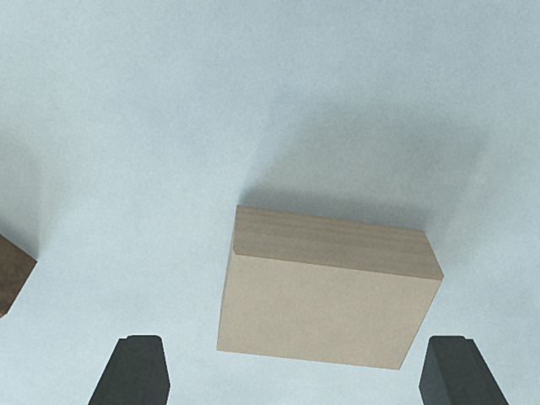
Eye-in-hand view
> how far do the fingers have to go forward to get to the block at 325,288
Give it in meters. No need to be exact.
0.04 meters.
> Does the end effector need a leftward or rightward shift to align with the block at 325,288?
Right.
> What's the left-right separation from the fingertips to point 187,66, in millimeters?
Left: 33 millimeters.
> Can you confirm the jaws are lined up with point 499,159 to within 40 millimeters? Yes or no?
No.
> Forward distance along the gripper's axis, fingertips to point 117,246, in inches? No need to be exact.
3 inches.
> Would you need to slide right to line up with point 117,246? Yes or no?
No.
